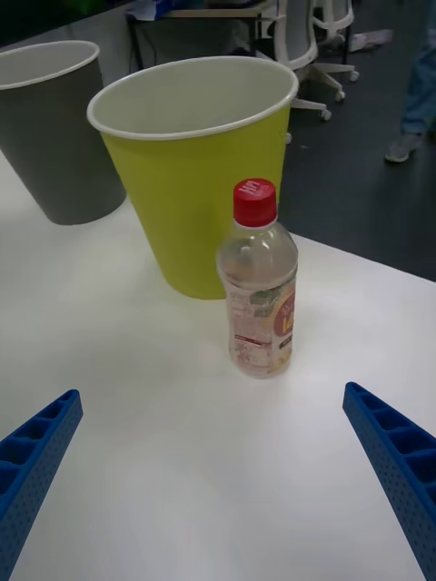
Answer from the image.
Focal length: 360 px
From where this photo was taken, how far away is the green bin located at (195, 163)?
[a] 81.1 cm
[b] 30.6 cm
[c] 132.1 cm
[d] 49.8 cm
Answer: b
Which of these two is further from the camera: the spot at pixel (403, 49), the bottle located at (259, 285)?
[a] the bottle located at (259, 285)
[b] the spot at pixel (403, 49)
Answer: b
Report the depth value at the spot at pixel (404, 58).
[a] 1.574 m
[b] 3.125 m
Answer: b
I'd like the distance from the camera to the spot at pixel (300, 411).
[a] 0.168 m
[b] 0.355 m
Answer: b
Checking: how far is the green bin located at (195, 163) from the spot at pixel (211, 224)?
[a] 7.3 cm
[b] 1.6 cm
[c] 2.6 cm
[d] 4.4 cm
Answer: a
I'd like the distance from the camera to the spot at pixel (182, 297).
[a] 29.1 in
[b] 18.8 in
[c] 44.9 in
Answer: b
